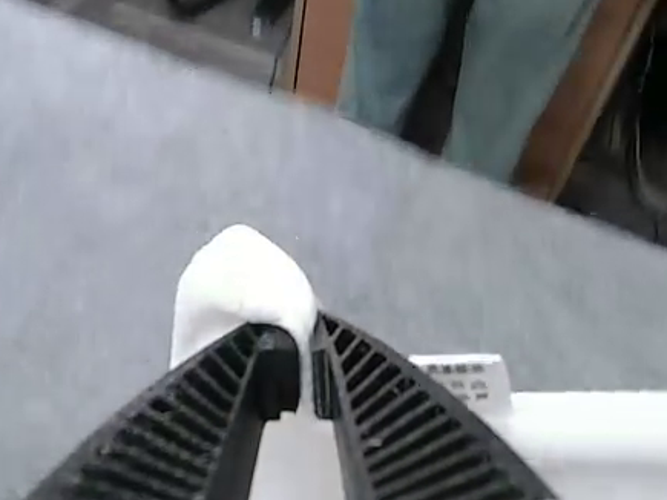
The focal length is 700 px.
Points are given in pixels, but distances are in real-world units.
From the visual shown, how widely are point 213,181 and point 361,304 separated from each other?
12.3cm

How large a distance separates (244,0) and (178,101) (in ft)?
4.957

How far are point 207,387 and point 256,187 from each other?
0.330m

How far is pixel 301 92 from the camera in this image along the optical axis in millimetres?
1314

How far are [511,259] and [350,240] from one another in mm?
99

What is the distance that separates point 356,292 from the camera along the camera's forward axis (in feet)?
1.275

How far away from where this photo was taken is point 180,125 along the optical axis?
45.8 cm

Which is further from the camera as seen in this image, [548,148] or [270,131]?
[548,148]

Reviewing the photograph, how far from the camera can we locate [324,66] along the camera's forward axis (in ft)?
4.094

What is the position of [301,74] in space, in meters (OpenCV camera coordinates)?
(-0.060, -0.327, 1.284)

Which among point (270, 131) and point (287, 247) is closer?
point (287, 247)

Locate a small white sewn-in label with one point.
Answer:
[463, 378]

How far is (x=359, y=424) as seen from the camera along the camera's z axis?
0.321 feet

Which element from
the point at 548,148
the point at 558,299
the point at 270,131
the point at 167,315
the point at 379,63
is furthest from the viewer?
the point at 548,148

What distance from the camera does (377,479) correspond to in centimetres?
8.8

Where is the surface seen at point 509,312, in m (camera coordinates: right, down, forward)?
(0.099, 0.035, 0.396)

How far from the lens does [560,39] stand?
88.3 centimetres

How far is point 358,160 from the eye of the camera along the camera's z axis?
462mm
